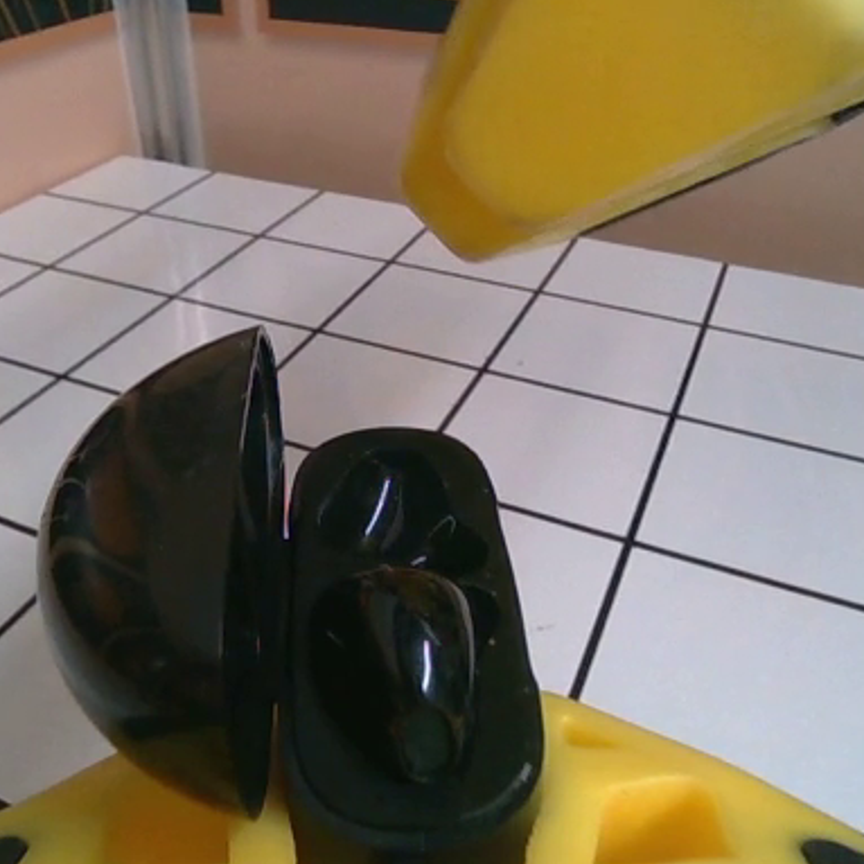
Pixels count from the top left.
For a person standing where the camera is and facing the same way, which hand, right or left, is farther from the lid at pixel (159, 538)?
right

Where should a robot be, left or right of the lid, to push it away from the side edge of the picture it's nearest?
left

